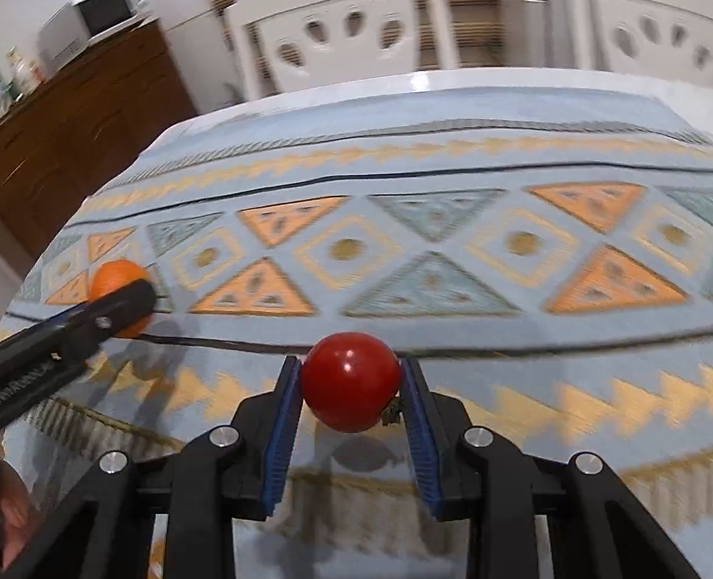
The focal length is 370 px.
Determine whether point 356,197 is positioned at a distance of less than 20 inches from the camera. yep
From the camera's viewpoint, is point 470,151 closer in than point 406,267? nope
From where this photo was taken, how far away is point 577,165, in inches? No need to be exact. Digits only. 8
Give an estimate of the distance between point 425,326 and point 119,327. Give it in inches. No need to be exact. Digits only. 6
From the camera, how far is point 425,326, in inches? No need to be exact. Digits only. 7
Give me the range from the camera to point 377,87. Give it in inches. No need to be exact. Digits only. 16
